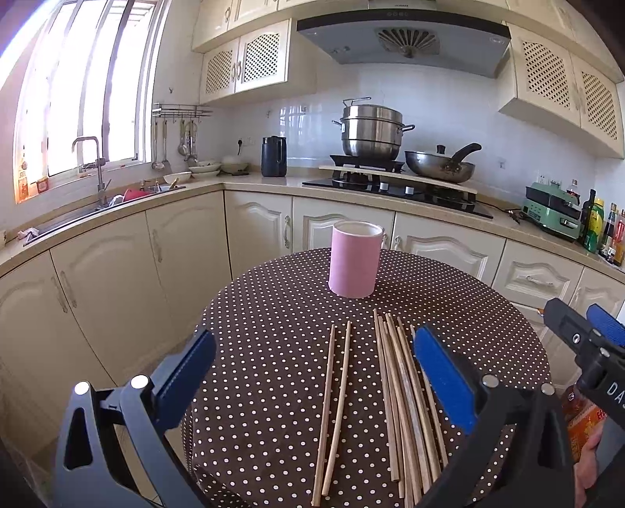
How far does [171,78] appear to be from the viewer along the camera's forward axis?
3.288ft

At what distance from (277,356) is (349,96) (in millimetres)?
1425

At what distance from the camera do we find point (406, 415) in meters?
0.19

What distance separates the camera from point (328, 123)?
1.30 metres

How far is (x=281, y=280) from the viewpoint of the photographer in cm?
43.6

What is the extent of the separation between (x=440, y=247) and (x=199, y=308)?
1126mm

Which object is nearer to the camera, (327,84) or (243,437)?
(243,437)

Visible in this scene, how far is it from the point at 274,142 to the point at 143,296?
990 mm

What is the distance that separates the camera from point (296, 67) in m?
0.99

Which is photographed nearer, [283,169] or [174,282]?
[174,282]

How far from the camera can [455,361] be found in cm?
7.7

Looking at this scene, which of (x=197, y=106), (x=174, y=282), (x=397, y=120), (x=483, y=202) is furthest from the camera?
(x=197, y=106)

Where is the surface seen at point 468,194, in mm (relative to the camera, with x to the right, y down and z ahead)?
(672, -293, 864)

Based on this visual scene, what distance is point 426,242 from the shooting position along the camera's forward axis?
753 mm

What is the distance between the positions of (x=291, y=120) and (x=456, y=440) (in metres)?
1.68

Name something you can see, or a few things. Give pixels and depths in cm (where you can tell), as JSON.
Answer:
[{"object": "pink cylindrical holder", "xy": [354, 260], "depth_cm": 36.4}, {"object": "sink", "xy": [98, 203]}, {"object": "steel pot", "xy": [371, 133], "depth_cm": 87.2}, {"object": "brown polka-dot cloth", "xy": [274, 313], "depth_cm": 34.9}, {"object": "wok", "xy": [440, 166], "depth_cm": 76.4}]

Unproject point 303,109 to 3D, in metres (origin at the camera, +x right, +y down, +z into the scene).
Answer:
(-0.074, -0.978, 1.322)

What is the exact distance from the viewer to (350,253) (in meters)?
0.36
